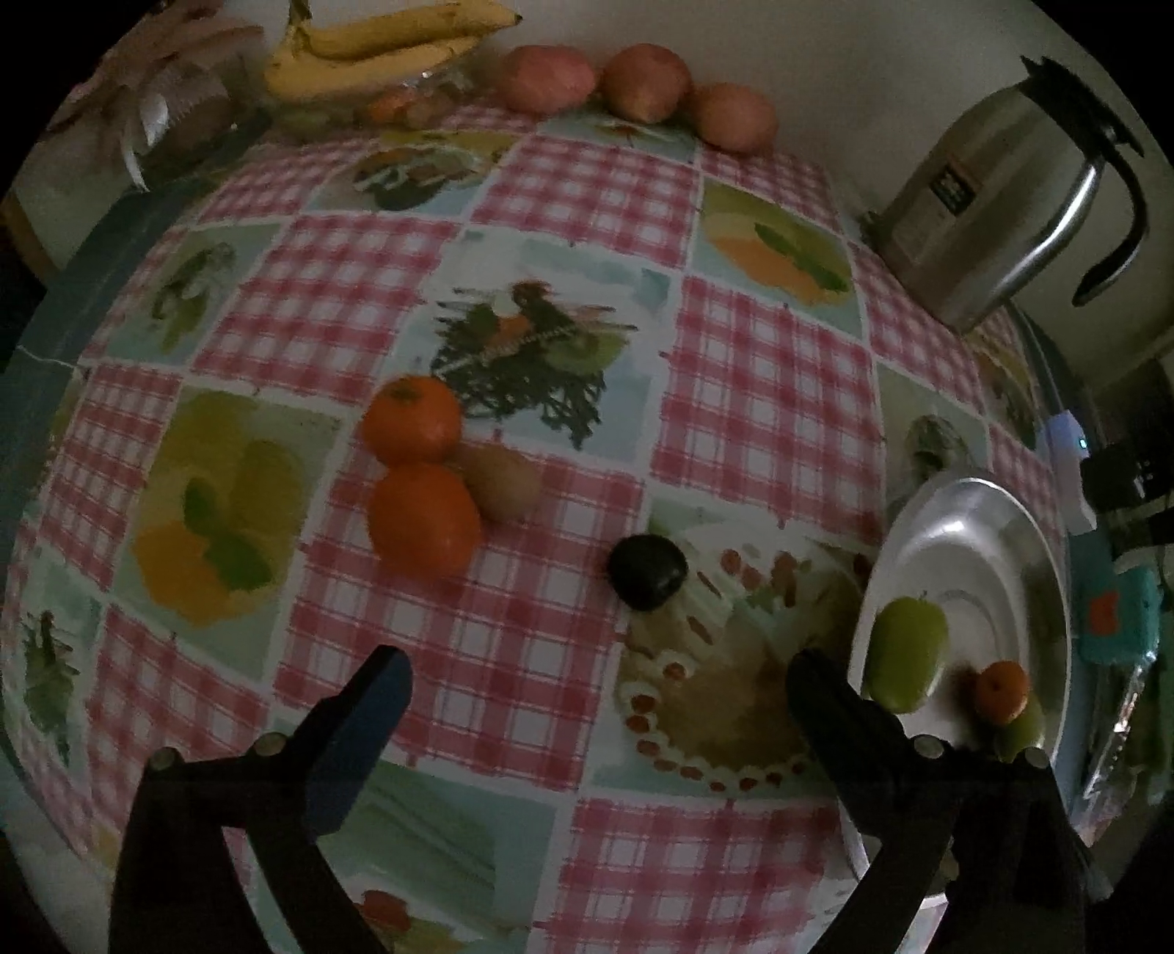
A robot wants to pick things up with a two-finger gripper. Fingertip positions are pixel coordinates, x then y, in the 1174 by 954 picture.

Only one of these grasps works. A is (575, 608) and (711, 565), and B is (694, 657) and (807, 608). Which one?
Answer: A

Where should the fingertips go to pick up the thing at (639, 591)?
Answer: [[608, 516], [673, 630]]

